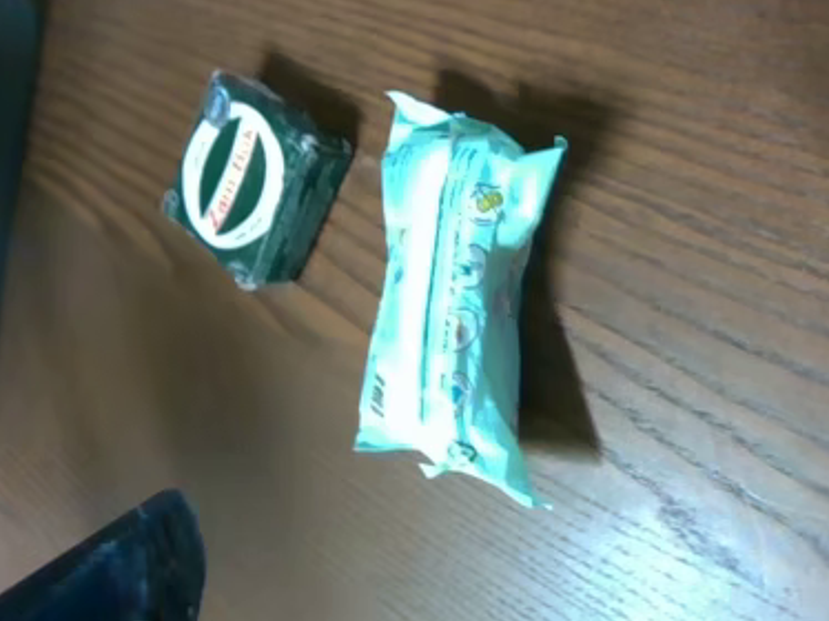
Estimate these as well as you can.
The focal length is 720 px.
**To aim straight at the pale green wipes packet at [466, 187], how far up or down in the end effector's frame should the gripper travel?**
Up by 1.0 cm.

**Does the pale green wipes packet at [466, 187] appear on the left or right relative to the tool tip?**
Left.

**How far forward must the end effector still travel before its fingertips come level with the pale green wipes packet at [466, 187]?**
11.9 cm.

